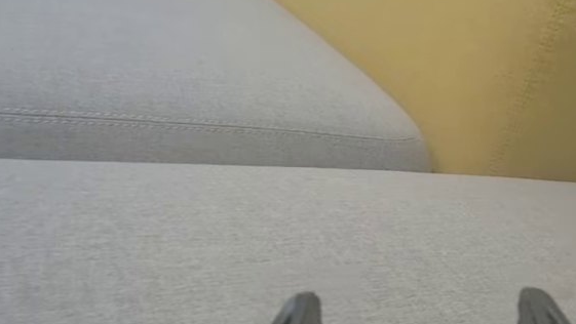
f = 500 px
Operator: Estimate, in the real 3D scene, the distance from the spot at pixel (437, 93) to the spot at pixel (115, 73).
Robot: 38.5 centimetres.
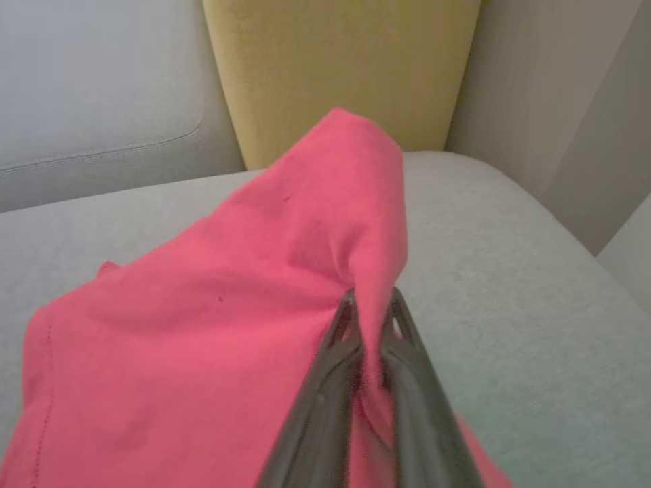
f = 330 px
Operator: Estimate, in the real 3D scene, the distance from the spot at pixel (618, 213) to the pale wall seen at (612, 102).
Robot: 26.6 centimetres.
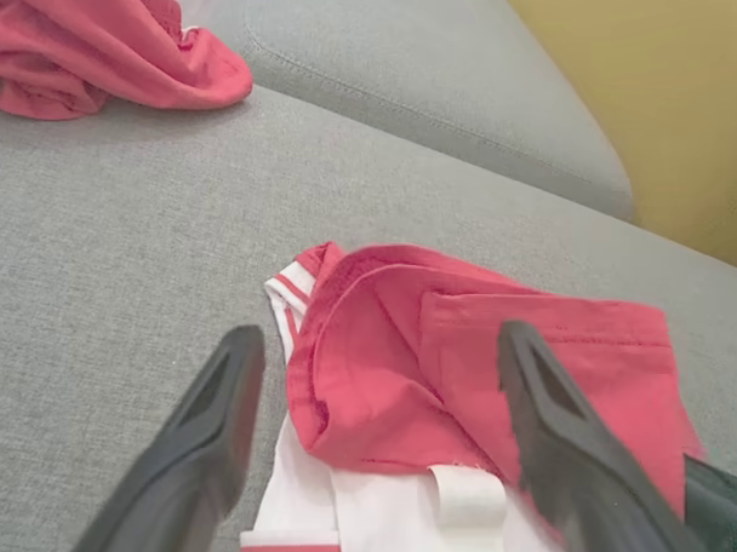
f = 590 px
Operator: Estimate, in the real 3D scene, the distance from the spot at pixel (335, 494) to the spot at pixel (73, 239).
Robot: 15.5 centimetres.
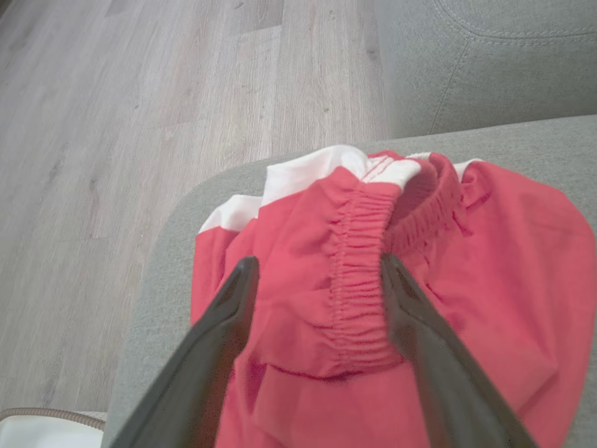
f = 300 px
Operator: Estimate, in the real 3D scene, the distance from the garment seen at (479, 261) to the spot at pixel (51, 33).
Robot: 176.5 centimetres.
